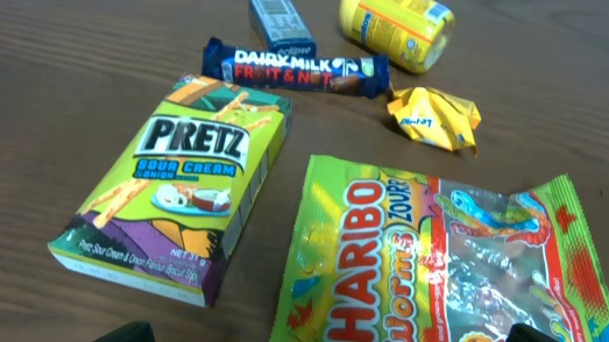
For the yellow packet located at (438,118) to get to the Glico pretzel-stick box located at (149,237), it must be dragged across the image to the left.
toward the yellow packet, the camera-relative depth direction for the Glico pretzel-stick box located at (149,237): farther
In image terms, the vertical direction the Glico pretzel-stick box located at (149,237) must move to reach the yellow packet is up.
